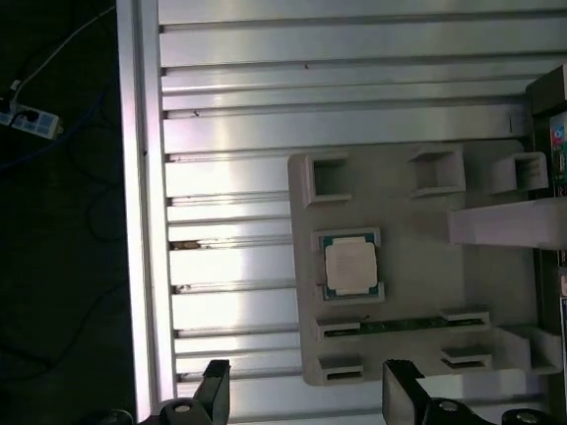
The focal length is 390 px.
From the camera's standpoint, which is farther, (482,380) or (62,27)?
(62,27)

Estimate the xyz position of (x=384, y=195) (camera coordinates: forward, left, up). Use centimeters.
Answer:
(34.9, -9.0, 1.5)

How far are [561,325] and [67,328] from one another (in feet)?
4.033

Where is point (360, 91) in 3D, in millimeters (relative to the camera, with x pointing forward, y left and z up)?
(360, -71, 111)

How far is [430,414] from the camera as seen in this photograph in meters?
0.102

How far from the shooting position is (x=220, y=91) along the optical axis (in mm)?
359

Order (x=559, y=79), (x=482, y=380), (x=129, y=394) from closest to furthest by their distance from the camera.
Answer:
1. (x=559, y=79)
2. (x=482, y=380)
3. (x=129, y=394)

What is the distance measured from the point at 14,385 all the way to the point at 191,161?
1.206 meters

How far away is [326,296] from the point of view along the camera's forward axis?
0.333 meters

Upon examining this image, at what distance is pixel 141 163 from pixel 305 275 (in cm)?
18.0

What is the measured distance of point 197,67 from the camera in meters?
0.359

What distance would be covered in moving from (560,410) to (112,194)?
3.746 feet

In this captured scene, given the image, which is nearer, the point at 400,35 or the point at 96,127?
the point at 400,35

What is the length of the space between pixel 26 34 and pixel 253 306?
128.3cm

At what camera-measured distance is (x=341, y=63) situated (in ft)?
1.187

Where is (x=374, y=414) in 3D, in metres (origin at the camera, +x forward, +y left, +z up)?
(0.349, -0.083, -0.185)

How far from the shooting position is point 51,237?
1153mm

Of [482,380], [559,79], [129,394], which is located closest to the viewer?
[559,79]

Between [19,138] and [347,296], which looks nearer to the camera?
[347,296]

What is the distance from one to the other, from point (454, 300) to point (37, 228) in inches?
47.16

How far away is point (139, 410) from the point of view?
0.336 meters

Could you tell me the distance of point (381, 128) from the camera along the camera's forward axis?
35.8cm

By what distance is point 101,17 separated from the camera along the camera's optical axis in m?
1.181
